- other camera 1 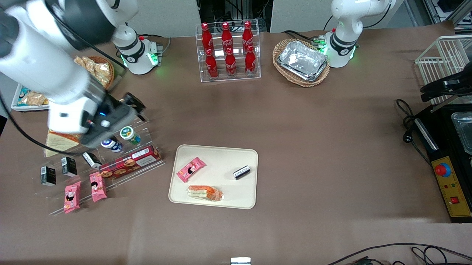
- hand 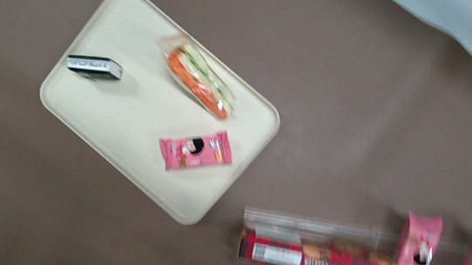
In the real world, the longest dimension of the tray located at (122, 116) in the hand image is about 0.389 meters.
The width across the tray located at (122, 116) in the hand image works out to 0.268 meters.
